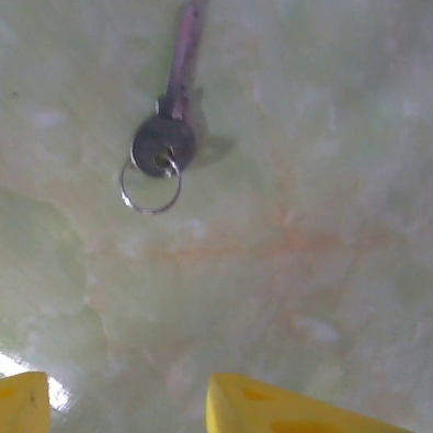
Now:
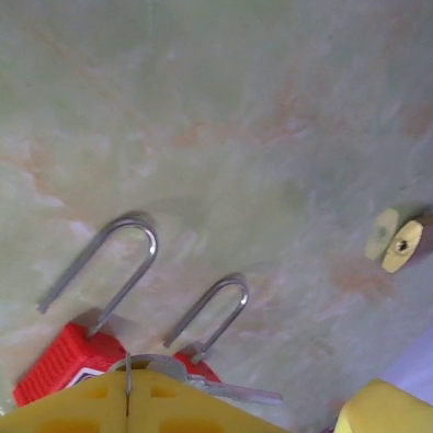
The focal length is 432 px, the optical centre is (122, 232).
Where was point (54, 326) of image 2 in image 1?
out of view
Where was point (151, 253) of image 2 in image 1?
out of view
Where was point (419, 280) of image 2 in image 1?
out of view
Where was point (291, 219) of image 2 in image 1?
out of view
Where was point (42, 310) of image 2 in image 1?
out of view
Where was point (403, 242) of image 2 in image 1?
out of view
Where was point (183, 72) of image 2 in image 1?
out of view
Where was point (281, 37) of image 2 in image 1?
out of view
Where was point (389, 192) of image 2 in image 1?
out of view
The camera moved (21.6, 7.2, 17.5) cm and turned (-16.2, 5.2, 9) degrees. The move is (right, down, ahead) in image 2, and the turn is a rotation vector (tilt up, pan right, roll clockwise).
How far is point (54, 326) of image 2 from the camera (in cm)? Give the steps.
Same point in image 1: out of view, so can't triangulate
Estimated depth ≈ 19.7 cm
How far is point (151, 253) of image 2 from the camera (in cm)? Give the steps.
Same point in image 1: out of view, so can't triangulate
Estimated depth ≈ 20.0 cm
